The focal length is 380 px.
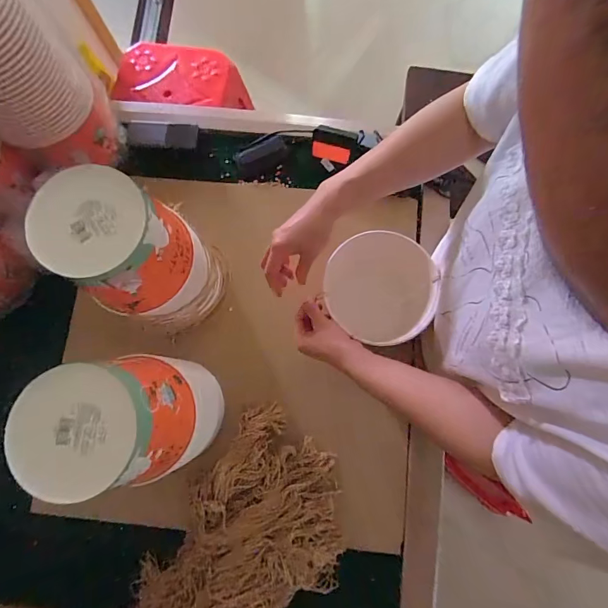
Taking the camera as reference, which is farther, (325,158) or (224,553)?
(325,158)

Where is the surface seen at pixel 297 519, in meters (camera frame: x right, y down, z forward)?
(-0.010, 0.317, 0.565)

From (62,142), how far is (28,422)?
47.1 cm

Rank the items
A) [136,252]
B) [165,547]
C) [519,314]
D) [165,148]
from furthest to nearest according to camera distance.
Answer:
[165,148] > [165,547] > [136,252] > [519,314]

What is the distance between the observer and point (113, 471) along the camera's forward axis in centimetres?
36.3

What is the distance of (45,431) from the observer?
0.373m

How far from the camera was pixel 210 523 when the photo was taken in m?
0.556

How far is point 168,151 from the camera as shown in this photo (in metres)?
0.703

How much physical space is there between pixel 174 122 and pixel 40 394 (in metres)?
0.538

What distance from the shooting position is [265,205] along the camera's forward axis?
0.698m

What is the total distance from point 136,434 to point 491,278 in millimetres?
377

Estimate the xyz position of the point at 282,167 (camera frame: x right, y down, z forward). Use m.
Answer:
(-0.040, -0.258, 0.726)

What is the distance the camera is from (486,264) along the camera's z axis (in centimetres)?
37.9

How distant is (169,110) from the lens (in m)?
0.747

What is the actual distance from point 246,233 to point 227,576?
0.530 meters

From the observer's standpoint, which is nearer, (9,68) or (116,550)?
(9,68)

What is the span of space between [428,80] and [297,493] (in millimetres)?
1186

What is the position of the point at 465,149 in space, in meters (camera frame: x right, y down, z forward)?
(0.191, -0.183, 0.454)

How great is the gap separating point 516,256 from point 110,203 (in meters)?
0.417

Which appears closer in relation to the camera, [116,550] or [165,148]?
[116,550]

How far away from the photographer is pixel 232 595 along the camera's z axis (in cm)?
52.3

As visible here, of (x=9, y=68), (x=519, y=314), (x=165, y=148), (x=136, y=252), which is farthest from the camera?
(x=165, y=148)

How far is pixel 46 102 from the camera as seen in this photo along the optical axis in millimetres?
571
